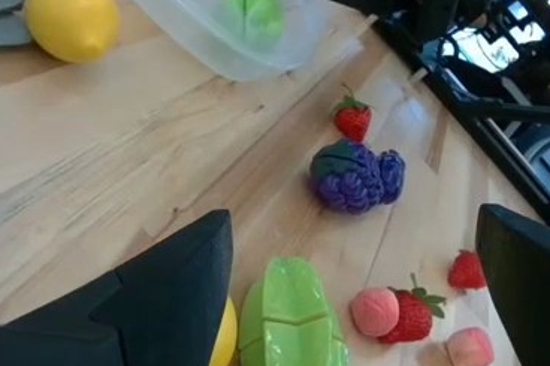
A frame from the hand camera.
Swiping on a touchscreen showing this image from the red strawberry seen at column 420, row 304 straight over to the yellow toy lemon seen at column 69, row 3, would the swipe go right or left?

left

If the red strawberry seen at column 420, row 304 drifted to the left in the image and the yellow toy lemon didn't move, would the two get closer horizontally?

yes

